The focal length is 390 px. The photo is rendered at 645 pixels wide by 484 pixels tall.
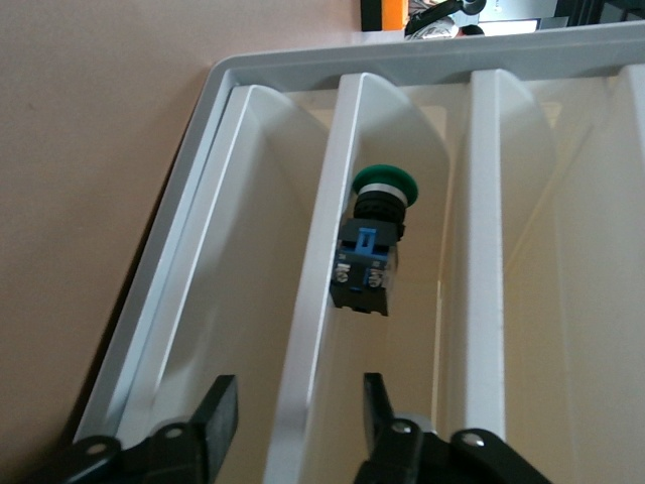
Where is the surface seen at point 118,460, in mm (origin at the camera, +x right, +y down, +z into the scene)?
(-56, 58, 105)

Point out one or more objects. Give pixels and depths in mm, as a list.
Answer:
- white drawer ridge [324,252]: 172 mm
- green-capped button [372,252]: 188 mm

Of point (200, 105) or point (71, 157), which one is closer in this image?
point (71, 157)

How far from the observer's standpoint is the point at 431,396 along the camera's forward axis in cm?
37.0

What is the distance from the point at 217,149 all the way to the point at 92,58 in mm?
72

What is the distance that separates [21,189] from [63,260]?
0.03m

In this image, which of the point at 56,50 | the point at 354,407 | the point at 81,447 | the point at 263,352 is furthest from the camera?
the point at 263,352

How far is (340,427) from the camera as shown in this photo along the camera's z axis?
203 millimetres

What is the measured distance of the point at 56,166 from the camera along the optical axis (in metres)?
0.14

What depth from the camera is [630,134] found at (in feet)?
0.57

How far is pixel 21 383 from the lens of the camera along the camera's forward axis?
13.4cm

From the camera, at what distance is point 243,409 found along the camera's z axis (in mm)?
238

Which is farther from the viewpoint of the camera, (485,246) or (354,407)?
(354,407)

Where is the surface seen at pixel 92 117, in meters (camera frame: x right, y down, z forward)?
(-0.091, -0.050, 0.152)

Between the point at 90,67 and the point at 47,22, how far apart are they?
0.02 meters

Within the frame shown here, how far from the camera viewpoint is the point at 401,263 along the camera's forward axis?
35.7 cm

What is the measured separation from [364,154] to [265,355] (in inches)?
5.75

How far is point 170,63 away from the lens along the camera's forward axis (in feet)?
0.63
